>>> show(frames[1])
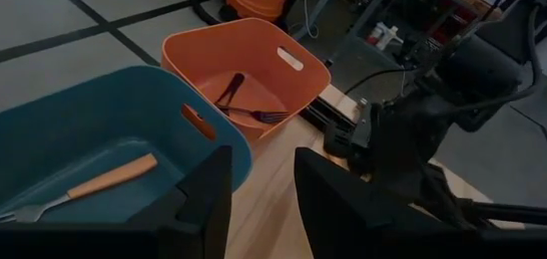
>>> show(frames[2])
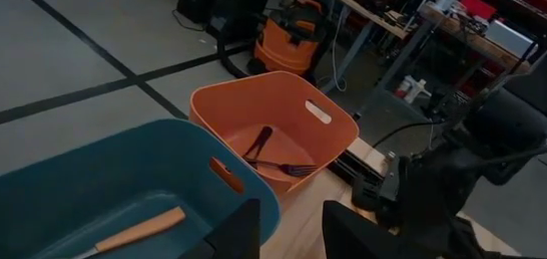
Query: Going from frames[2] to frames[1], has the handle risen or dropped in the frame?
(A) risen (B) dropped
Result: A
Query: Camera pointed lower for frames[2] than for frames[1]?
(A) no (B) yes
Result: A
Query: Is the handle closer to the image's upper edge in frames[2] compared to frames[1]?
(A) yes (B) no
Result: B
